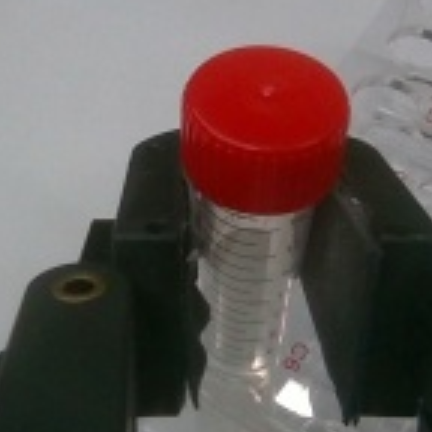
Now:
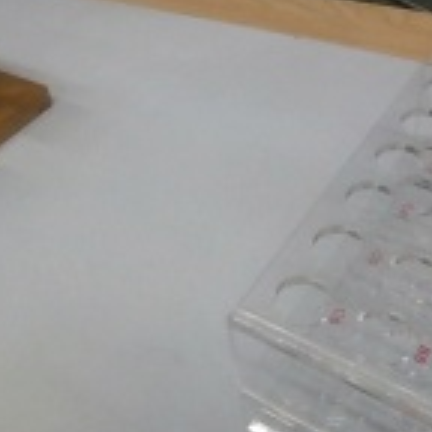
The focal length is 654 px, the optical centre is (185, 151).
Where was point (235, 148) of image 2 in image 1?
[157, 60]
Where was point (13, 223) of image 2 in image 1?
out of view
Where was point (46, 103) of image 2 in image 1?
out of view
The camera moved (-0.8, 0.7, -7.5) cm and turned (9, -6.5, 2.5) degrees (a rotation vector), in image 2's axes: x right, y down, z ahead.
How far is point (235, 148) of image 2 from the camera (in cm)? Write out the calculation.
In image 1: (157, 60)
Lens distortion: small
Without the rotation = (157, 60) rotated by (-9, 6.5, -2.5) degrees = (230, 163)
Shift in y = 163 − 148 = 15 px
Pixels from centre = 163 − 151 = 12 px
Depth = (focal length × move down − pixels from centre × move ahead) / shift = (654 × 0.7 − 12 × (-7.5)) / 15 = (457.8 − (-90)) / 15 = 547.8 / 15 = 36.5 cm
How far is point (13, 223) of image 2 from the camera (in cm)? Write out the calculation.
In image 1: out of view, so can't triangulate
Depth by eye ≈ 33.7 cm
